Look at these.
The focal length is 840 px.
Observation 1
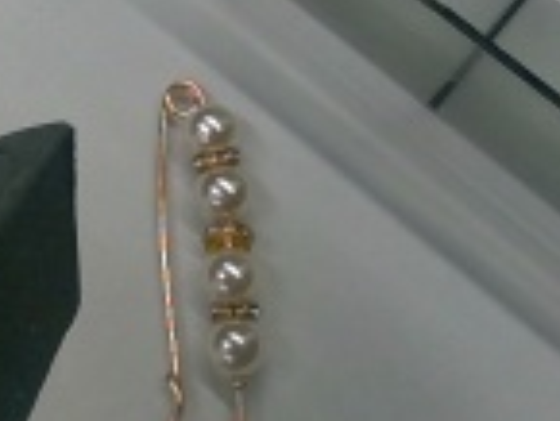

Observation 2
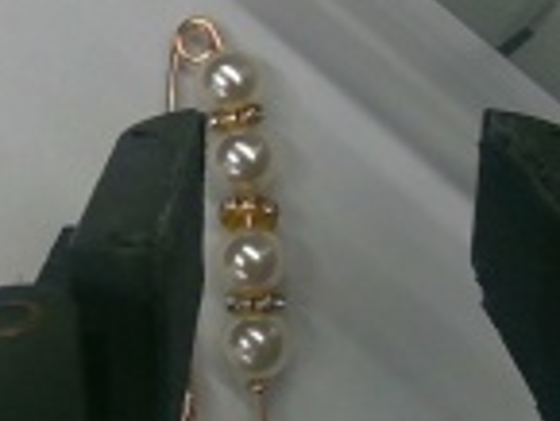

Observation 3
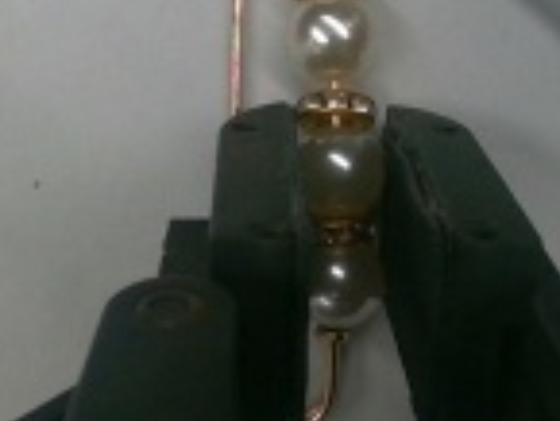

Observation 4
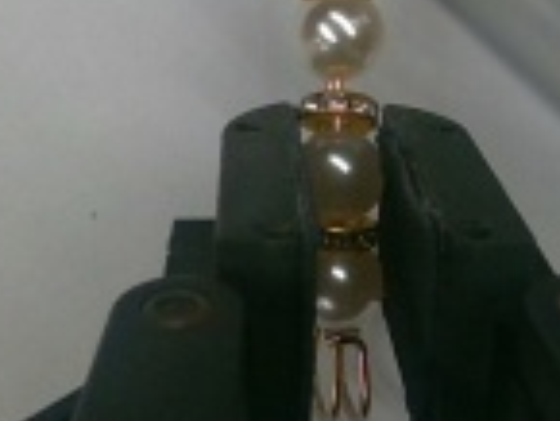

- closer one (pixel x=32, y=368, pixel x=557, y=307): Pixel x=557, y=307
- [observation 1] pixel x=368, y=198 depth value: 17.9 centimetres
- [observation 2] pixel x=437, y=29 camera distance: 15.0 centimetres
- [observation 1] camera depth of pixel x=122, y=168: 17.4 centimetres
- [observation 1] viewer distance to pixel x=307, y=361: 17.0 centimetres
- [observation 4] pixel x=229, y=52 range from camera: 13.0 centimetres
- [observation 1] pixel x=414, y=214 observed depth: 17.9 centimetres
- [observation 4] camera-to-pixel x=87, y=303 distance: 13.2 centimetres
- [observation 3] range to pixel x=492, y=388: 7.8 centimetres
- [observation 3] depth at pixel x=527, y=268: 7.4 centimetres
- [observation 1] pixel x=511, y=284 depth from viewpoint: 17.8 centimetres
